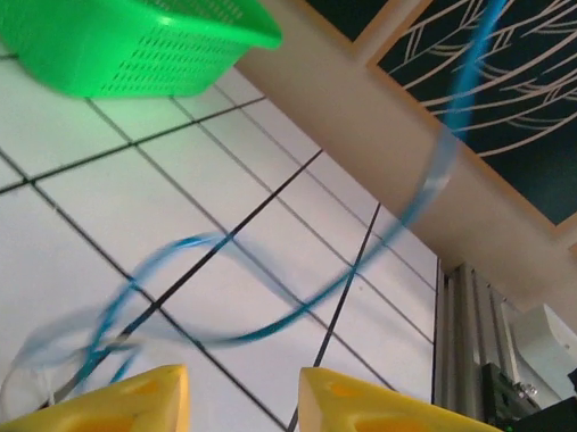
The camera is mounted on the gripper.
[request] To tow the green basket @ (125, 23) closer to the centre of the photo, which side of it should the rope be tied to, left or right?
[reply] right
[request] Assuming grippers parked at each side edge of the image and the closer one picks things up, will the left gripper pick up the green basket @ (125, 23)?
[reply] yes
